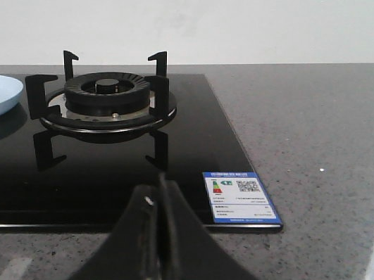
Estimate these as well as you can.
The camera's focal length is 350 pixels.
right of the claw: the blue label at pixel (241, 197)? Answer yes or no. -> yes
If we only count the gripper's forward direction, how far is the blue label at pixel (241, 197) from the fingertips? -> around 5.1 inches
